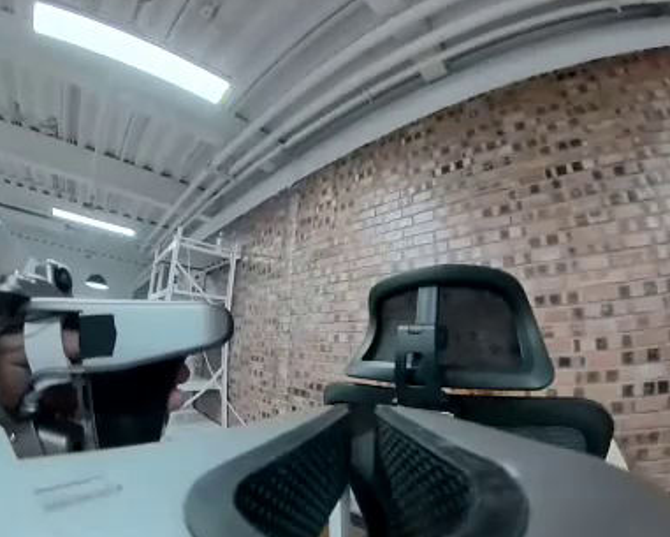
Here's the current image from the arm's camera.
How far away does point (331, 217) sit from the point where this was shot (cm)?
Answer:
181.8 centimeters
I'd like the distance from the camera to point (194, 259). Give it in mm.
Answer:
2779 millimeters
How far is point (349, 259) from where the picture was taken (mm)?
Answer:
1621 millimeters
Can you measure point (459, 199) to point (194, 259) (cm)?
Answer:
267.9 centimeters
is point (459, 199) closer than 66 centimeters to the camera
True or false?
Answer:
false
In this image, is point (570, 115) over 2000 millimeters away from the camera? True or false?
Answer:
false
